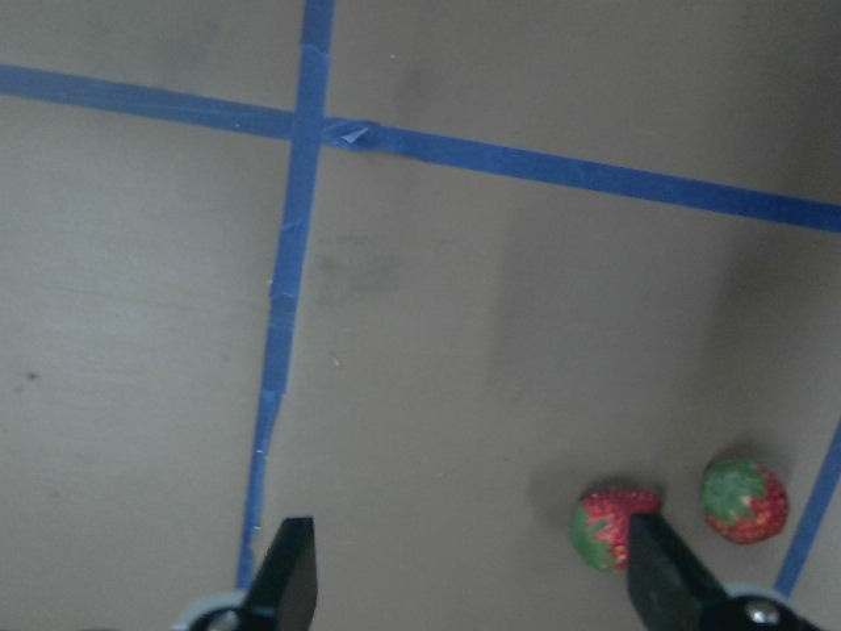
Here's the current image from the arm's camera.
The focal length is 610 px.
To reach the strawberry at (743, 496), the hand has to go right.
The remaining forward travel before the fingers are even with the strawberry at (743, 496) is seven centimetres.
